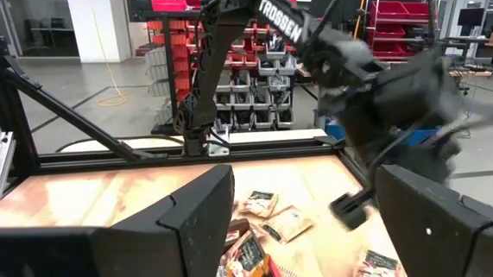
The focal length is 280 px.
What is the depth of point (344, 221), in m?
0.346
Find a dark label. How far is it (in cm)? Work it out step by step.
Position in the image: (250, 258)
Edges: (241, 262), (258, 247)
Size in pixels = sqrt((258 - 241)^2 + (262 - 247)^2) = 23 px
Real size: about 2.8 cm
Distance from the camera = focal length * real size / size in pixels = 280 * 2.8 / 23 = 34.1 cm
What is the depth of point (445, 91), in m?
0.277
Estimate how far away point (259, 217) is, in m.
0.503
